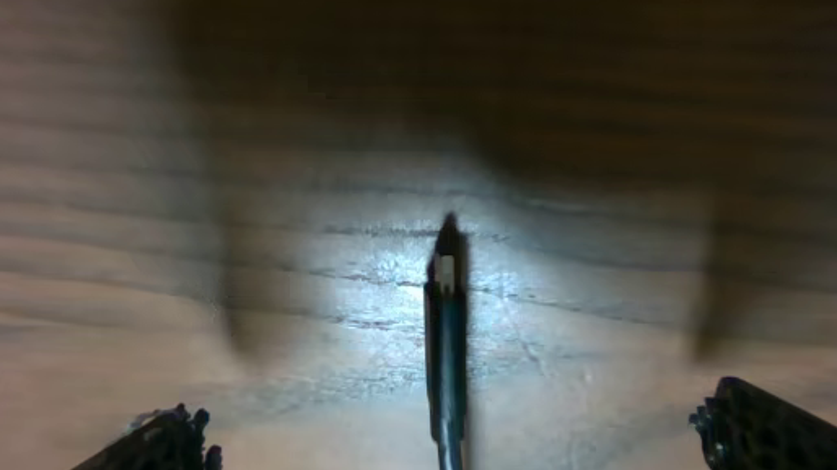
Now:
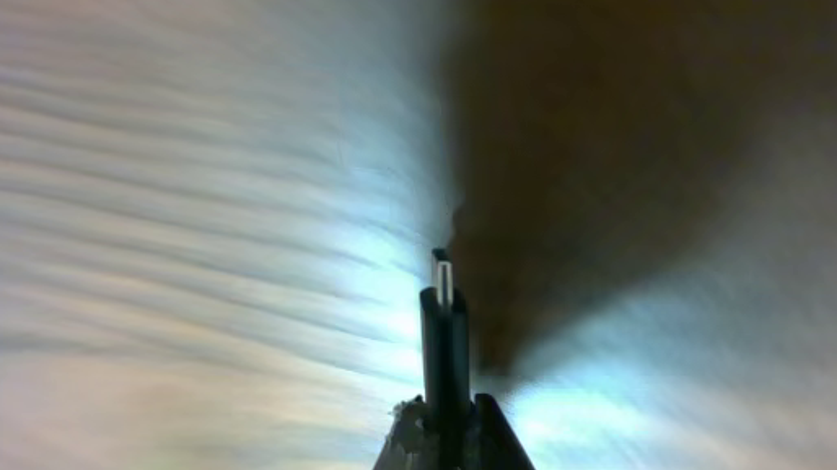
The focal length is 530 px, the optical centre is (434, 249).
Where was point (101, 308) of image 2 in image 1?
out of view
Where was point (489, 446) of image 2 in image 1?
on the gripper
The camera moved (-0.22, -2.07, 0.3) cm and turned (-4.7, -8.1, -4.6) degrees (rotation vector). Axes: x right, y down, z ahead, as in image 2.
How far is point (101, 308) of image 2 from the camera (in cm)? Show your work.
Same point in image 1: out of view, so can't triangulate
Depth ≈ 11.4 cm
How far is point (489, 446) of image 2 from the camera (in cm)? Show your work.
Same point in image 1: it moves with the camera, so can't triangulate
Depth ≈ 7.5 cm
